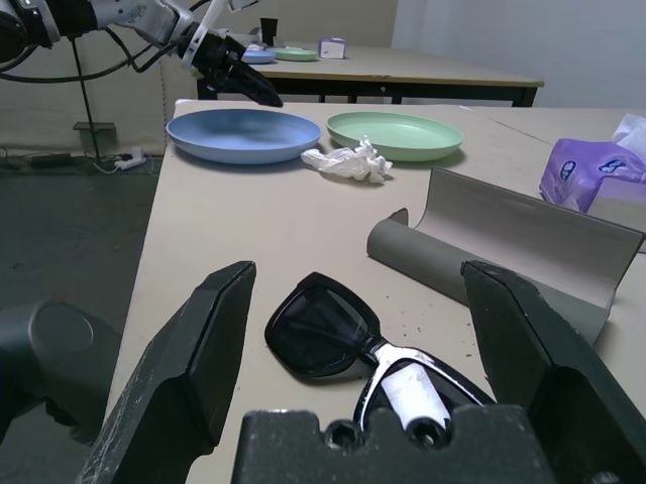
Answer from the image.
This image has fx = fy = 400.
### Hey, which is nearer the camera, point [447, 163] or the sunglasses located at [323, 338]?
sunglasses located at [323, 338]

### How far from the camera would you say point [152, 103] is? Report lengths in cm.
230.6

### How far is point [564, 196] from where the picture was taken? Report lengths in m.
0.370

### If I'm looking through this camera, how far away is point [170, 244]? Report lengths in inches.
11.1

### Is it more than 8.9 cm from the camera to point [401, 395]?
yes

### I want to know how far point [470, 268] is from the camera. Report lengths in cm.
12.1

